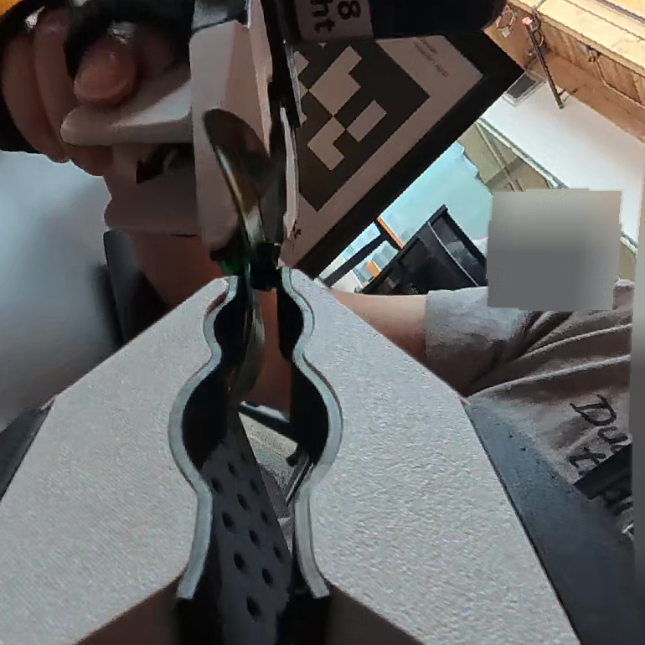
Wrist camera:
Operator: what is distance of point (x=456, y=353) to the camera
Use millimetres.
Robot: 484
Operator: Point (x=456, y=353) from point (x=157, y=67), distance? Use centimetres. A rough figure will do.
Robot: 33
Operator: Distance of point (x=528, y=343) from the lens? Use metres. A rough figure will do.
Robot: 0.48
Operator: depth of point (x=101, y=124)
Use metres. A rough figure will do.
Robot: 0.18
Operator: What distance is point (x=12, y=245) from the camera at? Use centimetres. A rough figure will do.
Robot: 37
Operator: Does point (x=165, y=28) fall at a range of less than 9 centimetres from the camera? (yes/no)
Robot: no
